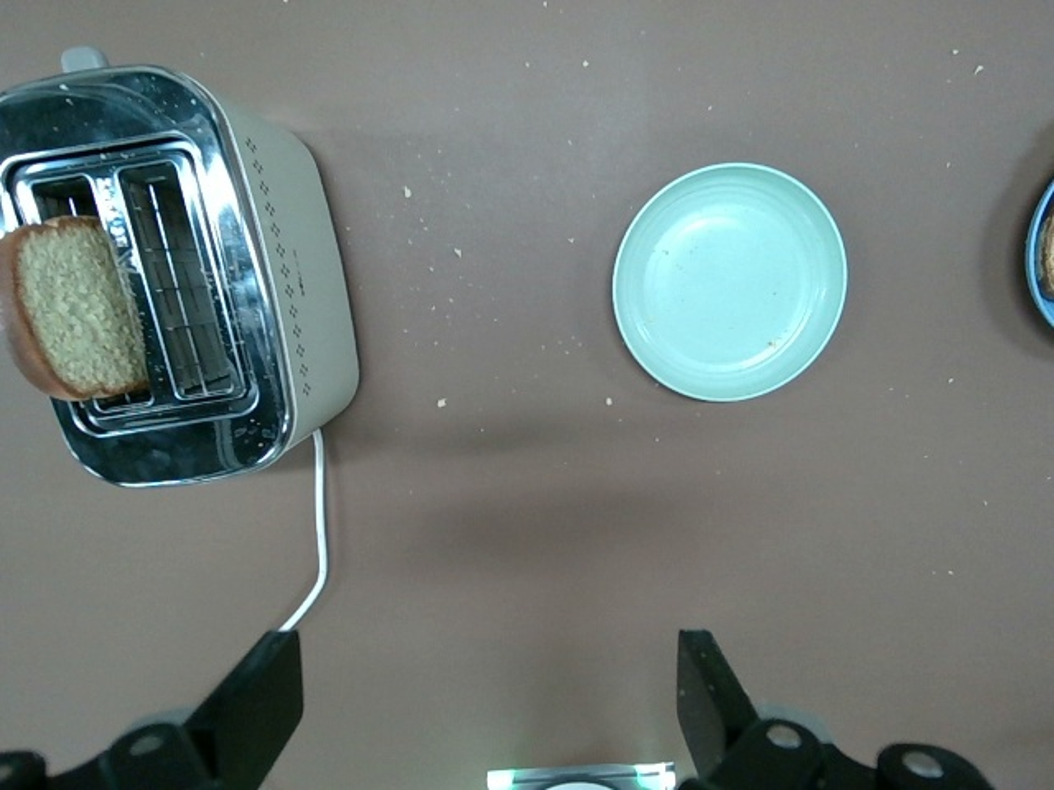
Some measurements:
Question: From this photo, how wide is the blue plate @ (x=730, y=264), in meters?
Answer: 0.198 meters

